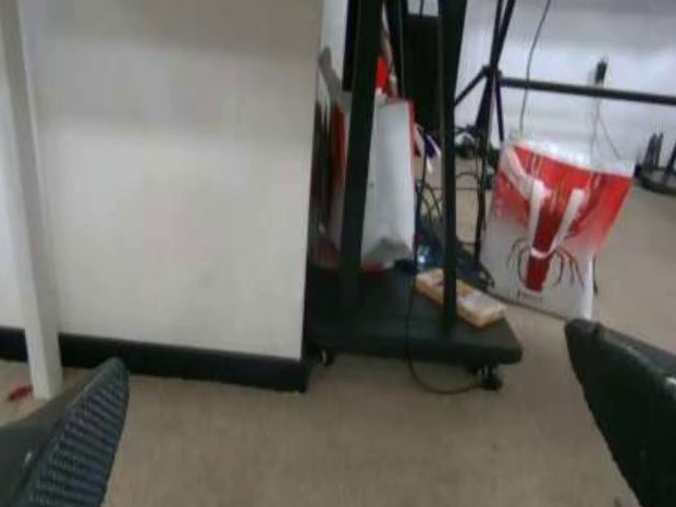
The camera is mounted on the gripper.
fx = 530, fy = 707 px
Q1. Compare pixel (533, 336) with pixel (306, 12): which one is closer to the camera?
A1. pixel (306, 12)

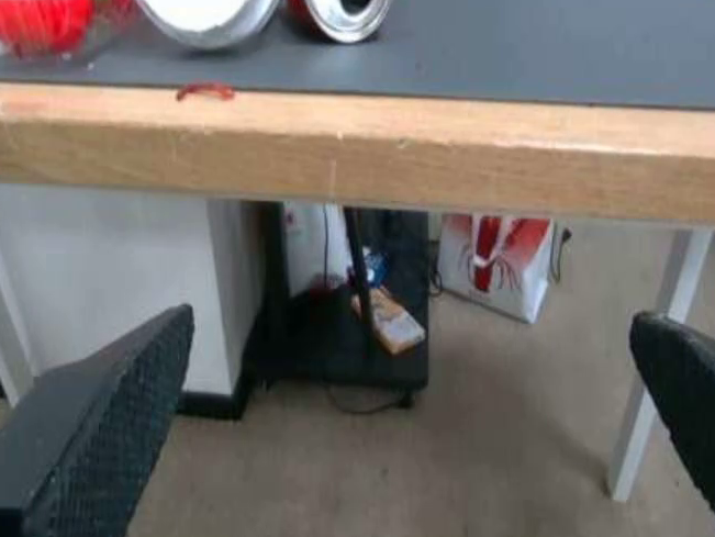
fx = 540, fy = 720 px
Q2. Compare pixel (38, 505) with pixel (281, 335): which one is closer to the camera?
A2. pixel (38, 505)

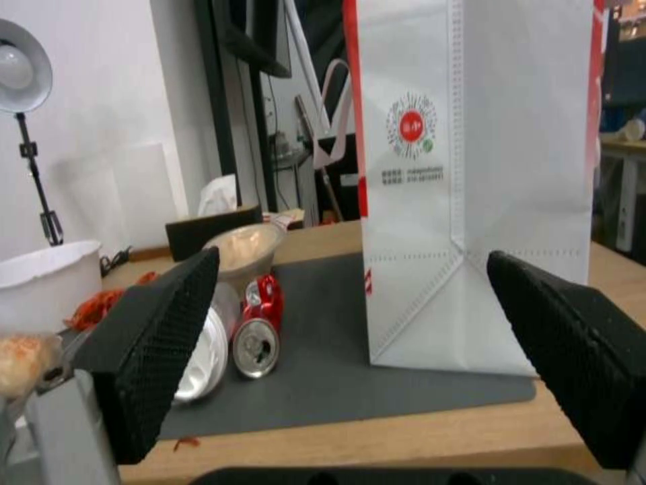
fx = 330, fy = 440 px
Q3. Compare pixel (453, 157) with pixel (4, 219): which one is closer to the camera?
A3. pixel (453, 157)

